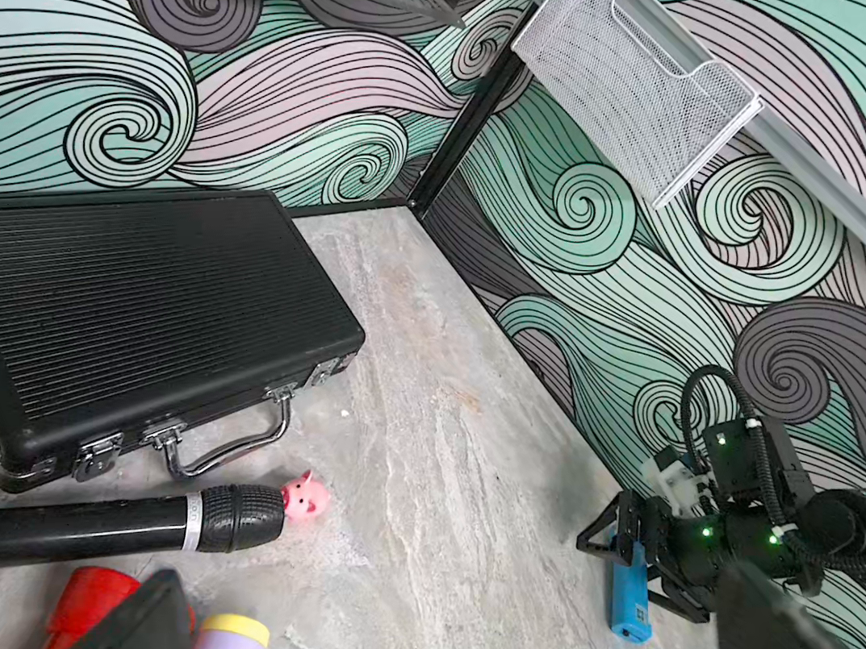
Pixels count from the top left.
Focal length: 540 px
How far ahead along the tool axis is the small pink pig at x=307, y=498 from the TCP? Tell me briefly. -> Approximately 0.253 metres.
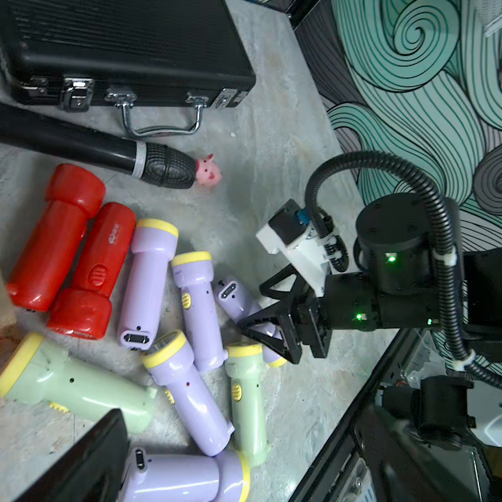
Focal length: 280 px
How far ahead along the tool axis is the red flashlight at x=80, y=309 from the TCP? Tell me briefly. -> Approximately 0.132 metres.
